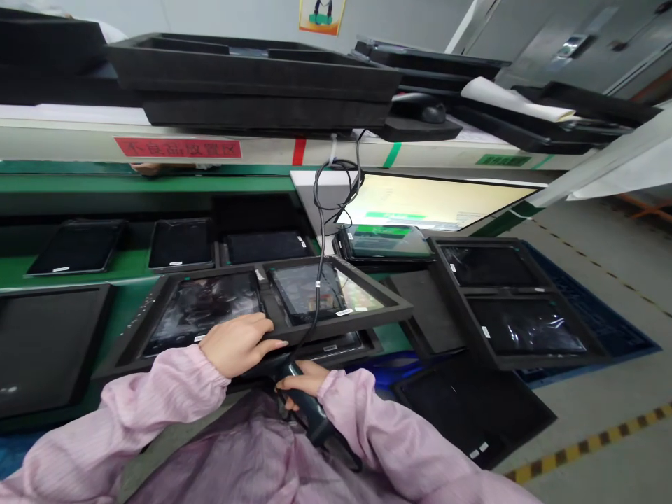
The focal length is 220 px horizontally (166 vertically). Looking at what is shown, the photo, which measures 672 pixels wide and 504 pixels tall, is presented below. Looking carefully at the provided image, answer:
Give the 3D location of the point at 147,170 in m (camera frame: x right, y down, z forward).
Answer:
(-0.768, -0.443, 0.804)

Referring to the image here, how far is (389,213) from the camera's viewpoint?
0.678 m

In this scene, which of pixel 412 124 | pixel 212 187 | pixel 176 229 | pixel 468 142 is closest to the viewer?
pixel 412 124

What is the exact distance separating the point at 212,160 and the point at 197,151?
2.3 centimetres

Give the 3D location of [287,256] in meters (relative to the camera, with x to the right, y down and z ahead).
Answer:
(-0.152, 0.017, 0.675)

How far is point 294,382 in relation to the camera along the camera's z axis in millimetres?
324

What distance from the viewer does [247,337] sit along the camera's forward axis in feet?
0.816

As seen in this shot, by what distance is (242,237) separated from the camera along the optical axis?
0.688 m

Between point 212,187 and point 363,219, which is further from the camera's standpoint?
point 212,187

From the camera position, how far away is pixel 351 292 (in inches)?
17.38

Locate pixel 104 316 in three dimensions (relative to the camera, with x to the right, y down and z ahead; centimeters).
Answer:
(-53.4, 19.9, 44.5)

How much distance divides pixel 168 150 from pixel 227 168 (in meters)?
0.839

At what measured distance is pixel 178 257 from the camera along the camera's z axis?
1.947 ft

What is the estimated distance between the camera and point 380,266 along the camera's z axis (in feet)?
2.330

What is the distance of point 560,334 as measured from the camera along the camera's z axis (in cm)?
64.9

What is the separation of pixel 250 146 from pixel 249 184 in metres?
0.735

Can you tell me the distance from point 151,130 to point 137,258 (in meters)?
0.520

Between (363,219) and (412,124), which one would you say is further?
(363,219)

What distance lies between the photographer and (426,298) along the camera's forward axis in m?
0.658

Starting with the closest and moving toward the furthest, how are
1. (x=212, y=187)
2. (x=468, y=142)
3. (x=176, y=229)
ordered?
1. (x=468, y=142)
2. (x=176, y=229)
3. (x=212, y=187)

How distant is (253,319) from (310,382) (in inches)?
6.18

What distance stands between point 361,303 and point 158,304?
37.0cm

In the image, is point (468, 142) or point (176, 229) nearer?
point (468, 142)
